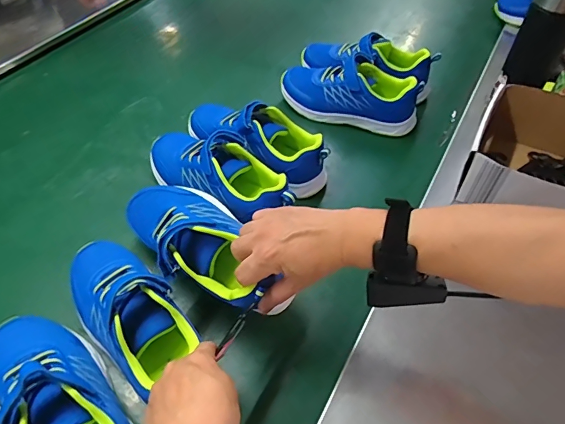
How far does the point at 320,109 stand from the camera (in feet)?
2.41

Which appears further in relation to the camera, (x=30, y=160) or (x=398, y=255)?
(x=30, y=160)

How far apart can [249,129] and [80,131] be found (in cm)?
30.4

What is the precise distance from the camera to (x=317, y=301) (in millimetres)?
530

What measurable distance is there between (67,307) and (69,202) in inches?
6.90

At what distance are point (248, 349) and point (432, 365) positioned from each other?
22.8cm

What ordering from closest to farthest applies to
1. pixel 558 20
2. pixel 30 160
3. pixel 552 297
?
pixel 552 297 < pixel 558 20 < pixel 30 160

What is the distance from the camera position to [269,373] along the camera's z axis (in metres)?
0.48

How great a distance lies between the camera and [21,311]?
1.650ft

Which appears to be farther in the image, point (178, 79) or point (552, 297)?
point (178, 79)

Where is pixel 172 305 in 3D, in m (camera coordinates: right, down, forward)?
(-0.111, 0.094, 0.423)

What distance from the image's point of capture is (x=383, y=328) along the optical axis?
20.62 inches

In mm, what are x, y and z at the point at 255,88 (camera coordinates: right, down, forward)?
(-53, -239, 829)

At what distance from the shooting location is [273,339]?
1.663 feet

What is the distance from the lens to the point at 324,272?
385 mm

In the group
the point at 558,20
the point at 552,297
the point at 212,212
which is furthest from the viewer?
the point at 558,20

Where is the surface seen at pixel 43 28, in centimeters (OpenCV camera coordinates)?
(-61.6, -47.2, 109.8)

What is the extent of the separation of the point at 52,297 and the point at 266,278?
29.4 centimetres

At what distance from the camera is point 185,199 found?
0.51 meters

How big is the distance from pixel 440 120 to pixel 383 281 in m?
0.47

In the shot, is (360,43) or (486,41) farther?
(486,41)

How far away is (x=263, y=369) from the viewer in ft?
1.59

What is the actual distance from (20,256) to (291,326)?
0.37 metres
